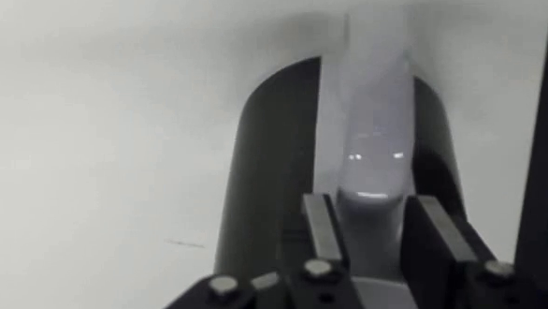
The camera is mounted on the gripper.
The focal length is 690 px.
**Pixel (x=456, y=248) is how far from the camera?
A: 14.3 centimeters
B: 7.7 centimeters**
A

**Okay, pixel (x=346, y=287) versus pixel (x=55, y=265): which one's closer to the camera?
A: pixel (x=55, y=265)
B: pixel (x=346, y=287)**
B

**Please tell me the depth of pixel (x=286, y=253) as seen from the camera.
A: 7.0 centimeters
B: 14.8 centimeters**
B

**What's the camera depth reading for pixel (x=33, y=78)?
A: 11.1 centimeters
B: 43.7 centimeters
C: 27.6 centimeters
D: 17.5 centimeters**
C

